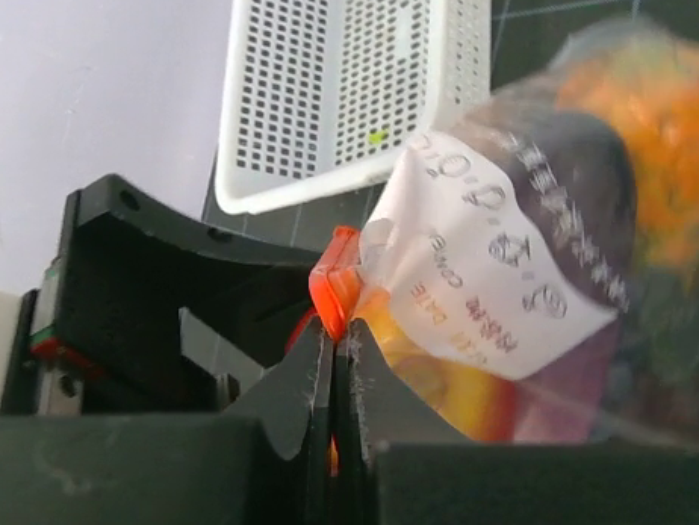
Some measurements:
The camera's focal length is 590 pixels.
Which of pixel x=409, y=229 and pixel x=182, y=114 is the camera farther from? Pixel x=182, y=114
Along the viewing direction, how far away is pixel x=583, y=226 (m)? 0.177 meters
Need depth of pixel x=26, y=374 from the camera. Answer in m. 0.152 meters
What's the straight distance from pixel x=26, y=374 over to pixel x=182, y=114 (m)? 0.706 meters
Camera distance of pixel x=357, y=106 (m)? 0.554 meters
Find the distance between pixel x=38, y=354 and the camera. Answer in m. 0.153 meters
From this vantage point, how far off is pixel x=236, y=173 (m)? 0.527 meters
